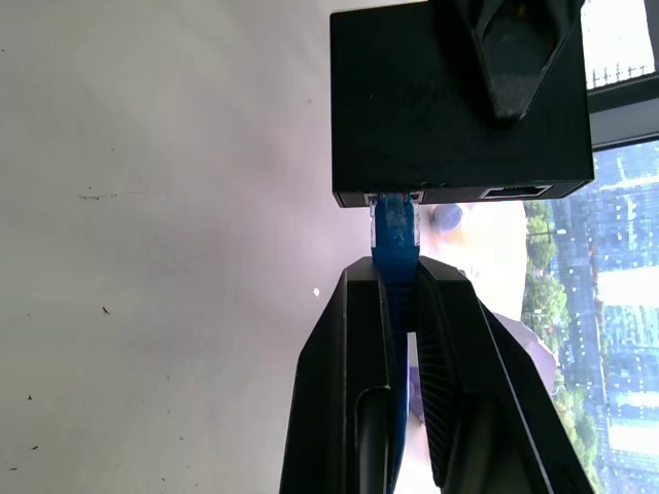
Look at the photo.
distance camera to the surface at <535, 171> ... 82 mm.
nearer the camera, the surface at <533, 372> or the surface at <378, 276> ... The surface at <533, 372>.
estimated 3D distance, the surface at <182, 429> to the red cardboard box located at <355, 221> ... Red cardboard box not visible.
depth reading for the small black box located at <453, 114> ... 87 mm.
